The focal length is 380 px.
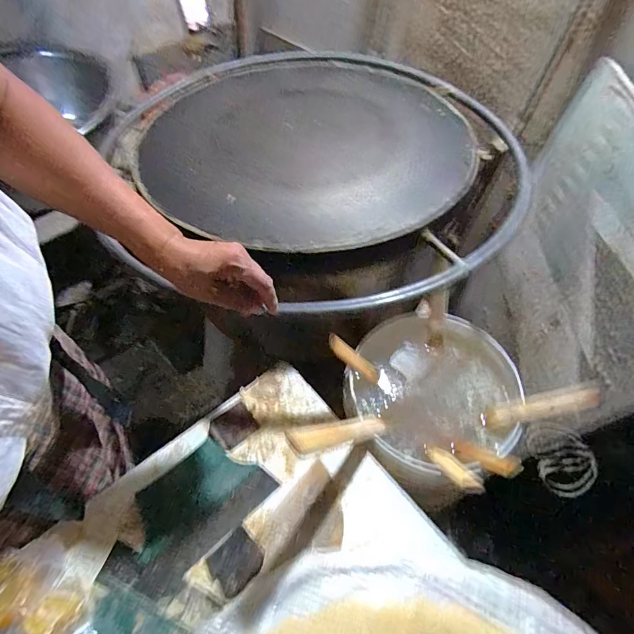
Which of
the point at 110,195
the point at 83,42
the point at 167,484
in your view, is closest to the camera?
the point at 110,195

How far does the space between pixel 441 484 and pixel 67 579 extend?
0.51 metres

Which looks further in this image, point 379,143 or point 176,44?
point 176,44

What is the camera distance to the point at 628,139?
0.64 metres

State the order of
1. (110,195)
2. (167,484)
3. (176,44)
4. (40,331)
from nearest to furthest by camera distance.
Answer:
1. (40,331)
2. (110,195)
3. (167,484)
4. (176,44)

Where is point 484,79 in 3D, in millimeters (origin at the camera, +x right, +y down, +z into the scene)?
(397, -565, 913)

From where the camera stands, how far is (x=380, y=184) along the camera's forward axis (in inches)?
25.87

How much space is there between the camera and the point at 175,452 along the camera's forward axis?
0.58 meters

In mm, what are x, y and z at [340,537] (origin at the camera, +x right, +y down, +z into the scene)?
(31, 293, 510)

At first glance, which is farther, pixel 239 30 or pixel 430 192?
pixel 239 30

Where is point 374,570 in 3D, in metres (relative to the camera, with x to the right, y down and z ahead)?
(0.071, 0.313, 0.474)

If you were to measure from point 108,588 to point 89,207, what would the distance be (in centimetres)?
46.2

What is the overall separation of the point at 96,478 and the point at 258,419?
0.26m

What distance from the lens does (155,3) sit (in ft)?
4.35

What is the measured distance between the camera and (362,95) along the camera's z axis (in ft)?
2.75

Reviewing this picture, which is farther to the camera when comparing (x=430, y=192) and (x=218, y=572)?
(x=430, y=192)

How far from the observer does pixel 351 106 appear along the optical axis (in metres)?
0.80

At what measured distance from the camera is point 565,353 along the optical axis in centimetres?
71.7

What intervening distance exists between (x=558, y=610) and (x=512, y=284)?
649 mm

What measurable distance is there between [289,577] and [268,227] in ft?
1.58

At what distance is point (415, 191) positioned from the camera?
0.64 metres

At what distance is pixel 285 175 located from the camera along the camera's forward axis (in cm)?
67.0

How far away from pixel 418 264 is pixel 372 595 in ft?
1.52
